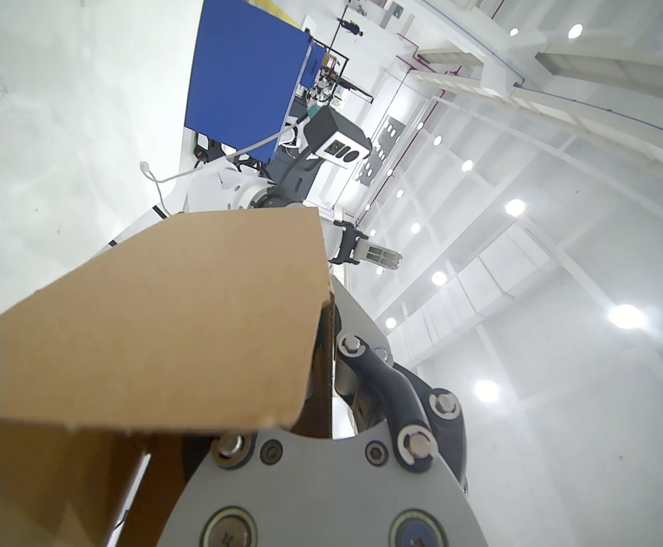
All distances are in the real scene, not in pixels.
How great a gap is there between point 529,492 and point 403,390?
4.53 metres

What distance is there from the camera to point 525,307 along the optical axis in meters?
3.73

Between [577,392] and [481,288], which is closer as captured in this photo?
[577,392]

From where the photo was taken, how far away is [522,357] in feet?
11.53

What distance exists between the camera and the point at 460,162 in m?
6.00

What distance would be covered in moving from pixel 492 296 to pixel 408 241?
2.97 meters

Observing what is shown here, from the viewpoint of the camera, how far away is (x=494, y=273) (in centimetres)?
424.4

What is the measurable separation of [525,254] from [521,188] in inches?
58.79

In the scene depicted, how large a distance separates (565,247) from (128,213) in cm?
508.2

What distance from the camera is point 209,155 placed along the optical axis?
2.35 meters

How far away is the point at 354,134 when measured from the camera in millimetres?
232

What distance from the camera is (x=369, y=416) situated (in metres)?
0.07

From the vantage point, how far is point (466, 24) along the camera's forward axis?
4394 millimetres

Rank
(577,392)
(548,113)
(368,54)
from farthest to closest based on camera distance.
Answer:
(368,54) > (548,113) > (577,392)

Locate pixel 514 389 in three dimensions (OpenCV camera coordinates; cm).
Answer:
(276.8, 157.3, 343.1)

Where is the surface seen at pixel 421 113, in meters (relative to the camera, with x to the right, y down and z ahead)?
(3.214, -5.431, 7.809)

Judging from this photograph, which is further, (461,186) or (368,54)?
(368,54)
